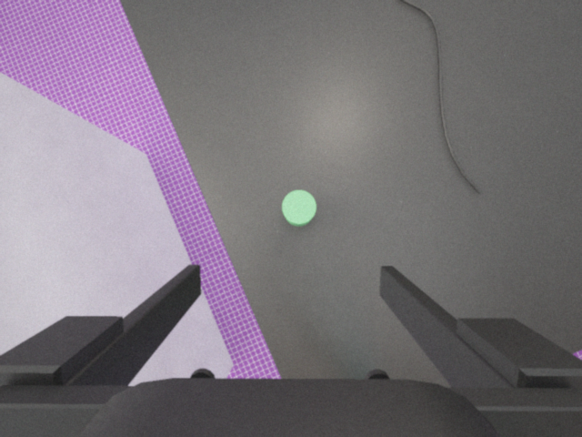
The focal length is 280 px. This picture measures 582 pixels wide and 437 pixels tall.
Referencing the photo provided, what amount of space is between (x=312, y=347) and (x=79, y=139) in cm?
91.2

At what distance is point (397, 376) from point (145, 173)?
120.0cm

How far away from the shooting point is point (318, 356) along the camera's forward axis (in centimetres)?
49.5

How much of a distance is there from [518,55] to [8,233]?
1.013 m

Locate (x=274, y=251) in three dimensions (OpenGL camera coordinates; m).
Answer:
(-0.031, -0.061, -0.510)

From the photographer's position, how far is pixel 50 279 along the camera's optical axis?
0.563m

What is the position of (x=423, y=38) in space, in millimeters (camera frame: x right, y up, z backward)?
(253, 343, -534)

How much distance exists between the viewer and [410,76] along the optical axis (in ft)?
1.734

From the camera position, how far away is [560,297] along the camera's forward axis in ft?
1.617

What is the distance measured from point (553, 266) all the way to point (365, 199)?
352mm

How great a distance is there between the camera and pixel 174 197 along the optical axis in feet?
4.269

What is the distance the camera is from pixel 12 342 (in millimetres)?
450

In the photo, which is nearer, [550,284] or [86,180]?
[550,284]

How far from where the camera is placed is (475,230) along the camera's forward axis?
0.505 metres

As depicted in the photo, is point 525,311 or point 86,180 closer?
point 525,311

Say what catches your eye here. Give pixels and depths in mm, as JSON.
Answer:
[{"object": "cylinder", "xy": [298, 208], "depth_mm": 435}]

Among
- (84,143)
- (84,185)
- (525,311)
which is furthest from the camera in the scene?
(84,143)

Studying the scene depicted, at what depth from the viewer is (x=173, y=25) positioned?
54.7 cm
